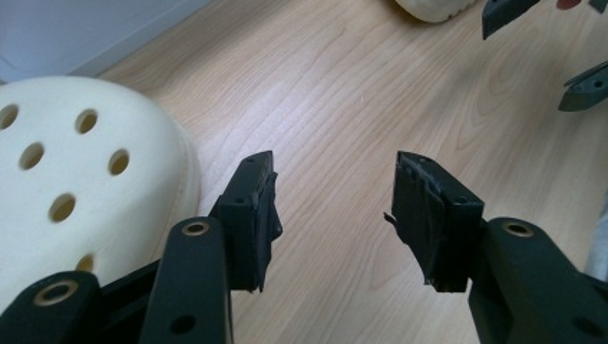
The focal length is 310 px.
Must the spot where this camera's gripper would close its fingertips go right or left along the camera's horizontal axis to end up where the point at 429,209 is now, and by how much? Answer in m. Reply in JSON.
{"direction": "right", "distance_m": 0.023}

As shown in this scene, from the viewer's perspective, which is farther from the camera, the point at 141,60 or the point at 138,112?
the point at 141,60

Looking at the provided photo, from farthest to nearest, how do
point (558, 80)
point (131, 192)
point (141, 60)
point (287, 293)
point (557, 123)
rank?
point (558, 80) → point (557, 123) → point (141, 60) → point (287, 293) → point (131, 192)

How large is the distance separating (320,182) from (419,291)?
9.0 cm

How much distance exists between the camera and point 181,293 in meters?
0.054

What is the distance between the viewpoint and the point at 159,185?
114mm

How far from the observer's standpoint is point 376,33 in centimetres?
25.7

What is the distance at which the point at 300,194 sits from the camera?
191mm

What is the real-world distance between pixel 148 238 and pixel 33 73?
12.7 centimetres

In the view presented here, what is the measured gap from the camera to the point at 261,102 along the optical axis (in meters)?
0.206

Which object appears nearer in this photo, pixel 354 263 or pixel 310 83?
pixel 354 263

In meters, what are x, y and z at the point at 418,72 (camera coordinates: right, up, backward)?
(0.093, 0.082, -0.254)

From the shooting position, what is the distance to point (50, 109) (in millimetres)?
107

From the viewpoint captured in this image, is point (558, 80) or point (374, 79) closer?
point (374, 79)

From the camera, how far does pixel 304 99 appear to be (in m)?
0.215

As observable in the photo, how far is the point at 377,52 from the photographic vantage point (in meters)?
0.250

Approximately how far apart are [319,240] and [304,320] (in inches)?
1.73

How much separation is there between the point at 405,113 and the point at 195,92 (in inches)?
5.90

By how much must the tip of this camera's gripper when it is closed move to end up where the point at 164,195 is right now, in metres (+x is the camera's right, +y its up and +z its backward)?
(-0.062, -0.007, -0.004)

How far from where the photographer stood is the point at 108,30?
18.5cm

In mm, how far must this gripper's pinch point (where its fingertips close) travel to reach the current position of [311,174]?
86

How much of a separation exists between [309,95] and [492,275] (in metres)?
0.173

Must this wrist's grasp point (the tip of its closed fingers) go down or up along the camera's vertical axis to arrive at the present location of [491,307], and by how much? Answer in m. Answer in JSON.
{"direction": "down", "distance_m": 0.027}

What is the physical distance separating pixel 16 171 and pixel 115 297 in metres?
0.069

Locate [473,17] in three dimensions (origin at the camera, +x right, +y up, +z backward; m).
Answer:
(0.165, 0.150, -0.300)

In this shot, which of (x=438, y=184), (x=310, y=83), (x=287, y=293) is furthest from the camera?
(x=310, y=83)

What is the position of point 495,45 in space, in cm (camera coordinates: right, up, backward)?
(18.2, 12.1, -29.4)
